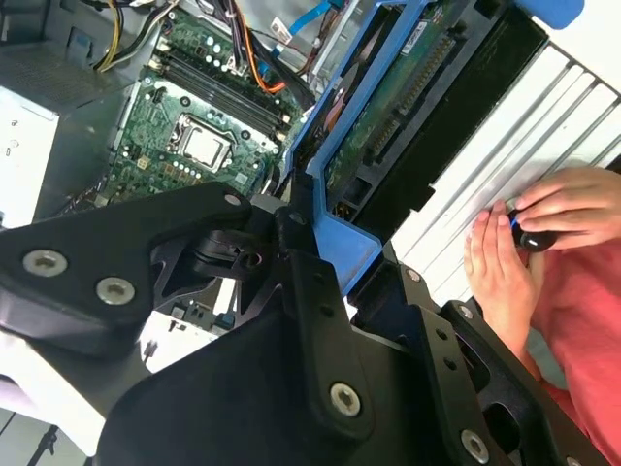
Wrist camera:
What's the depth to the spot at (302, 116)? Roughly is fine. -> around 44 centimetres
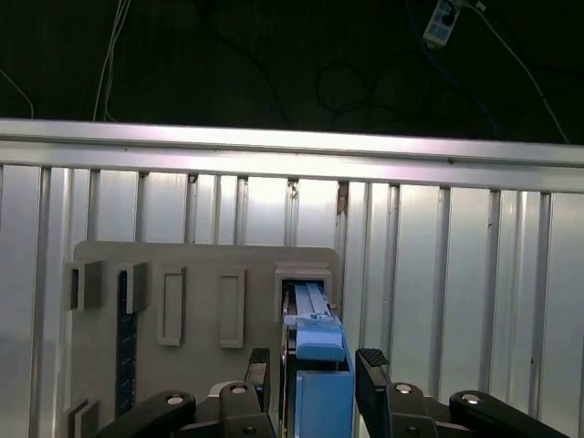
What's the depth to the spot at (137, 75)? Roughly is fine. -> around 114 centimetres
